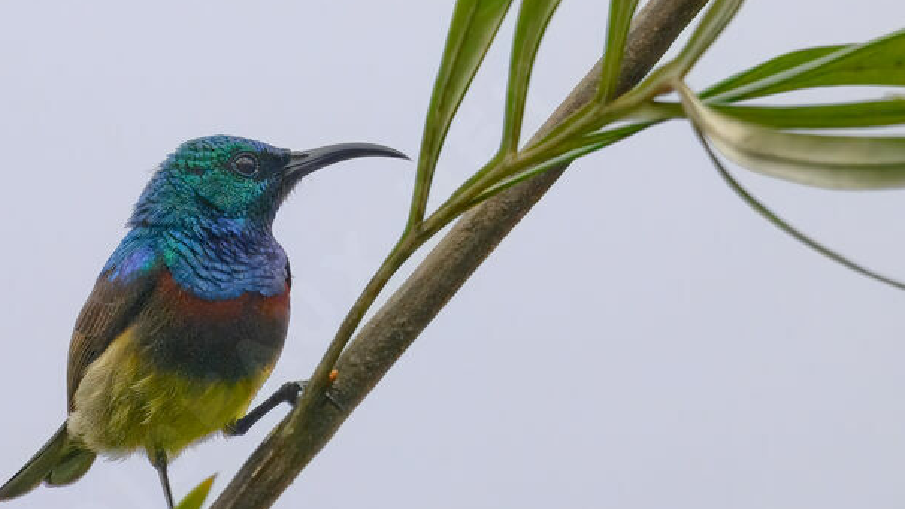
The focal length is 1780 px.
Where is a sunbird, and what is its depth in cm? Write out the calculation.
Position in the image: (184, 314)
Opposite edges: (64, 484), (274, 147)
Span in pixels = sqrt((274 - 64)**2 + (484 - 147)**2) = 397 px
True span ~ 6.7 cm
Distance = focal length * true span / span in pixels = 1780 * 6.7 / 397 = 30.0 cm
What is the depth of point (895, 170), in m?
0.186
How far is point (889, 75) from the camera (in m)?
0.199
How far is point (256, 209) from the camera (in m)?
0.303
